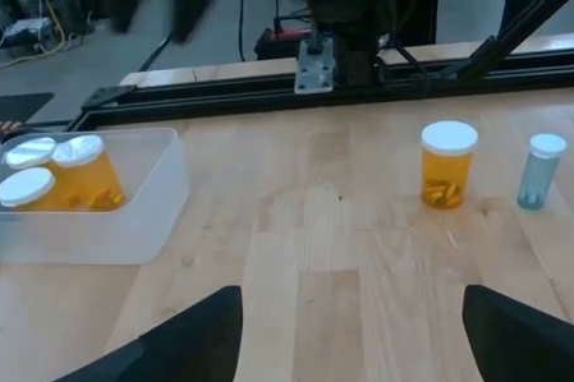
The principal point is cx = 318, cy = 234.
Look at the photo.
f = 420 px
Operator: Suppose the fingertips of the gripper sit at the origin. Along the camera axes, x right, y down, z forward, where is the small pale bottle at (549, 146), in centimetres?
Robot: [17.1, -8.8, 21.3]
